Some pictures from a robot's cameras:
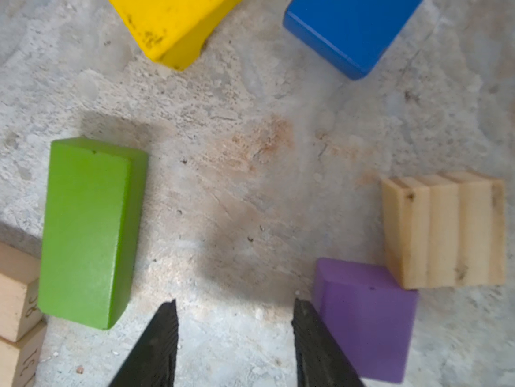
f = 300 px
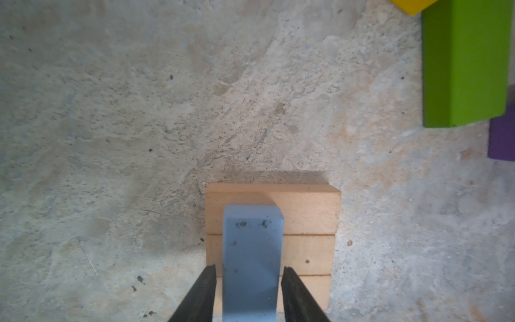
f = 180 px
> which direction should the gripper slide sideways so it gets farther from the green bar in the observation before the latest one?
Right.
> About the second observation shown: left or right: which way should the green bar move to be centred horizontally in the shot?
Left.
